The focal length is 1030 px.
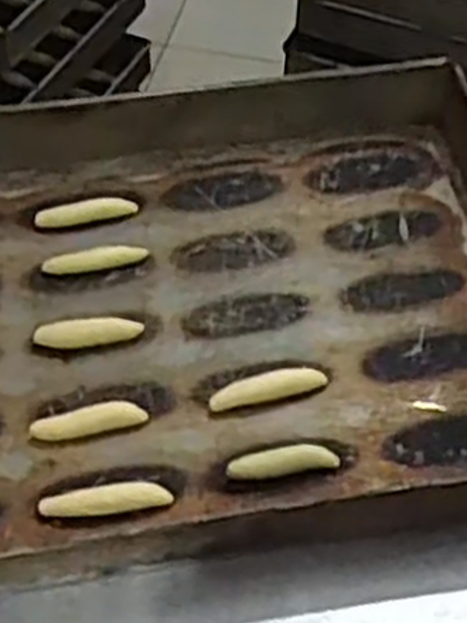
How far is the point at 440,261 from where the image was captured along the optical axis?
752 millimetres

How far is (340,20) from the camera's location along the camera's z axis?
3.788 feet

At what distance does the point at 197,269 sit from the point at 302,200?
103 millimetres

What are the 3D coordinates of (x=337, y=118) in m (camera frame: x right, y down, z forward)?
(0.084, -0.156, 0.826)

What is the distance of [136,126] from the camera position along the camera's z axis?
793 mm

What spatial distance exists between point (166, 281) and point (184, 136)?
13.5 centimetres

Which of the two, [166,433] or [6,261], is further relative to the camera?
[6,261]

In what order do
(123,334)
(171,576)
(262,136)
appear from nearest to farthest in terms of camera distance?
(171,576)
(123,334)
(262,136)

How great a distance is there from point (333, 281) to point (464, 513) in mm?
195

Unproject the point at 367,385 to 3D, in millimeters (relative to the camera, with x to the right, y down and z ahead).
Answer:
(89, 49, 689)

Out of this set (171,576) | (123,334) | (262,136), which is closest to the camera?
(171,576)

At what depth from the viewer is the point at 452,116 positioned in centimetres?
80.7

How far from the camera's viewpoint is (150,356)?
27.73 inches

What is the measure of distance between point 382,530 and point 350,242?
0.751 ft

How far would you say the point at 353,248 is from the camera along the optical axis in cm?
76.5

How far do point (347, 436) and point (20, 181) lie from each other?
0.331 m

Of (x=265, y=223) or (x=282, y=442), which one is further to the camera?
(x=265, y=223)

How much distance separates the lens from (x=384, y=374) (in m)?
0.696

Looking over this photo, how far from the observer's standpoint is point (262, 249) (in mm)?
761

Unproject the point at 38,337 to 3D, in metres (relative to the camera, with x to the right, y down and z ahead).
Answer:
(-0.133, 0.018, 0.709)

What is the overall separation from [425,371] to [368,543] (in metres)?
0.131

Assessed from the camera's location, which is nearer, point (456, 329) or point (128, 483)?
point (128, 483)

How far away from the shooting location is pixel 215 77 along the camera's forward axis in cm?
214.7
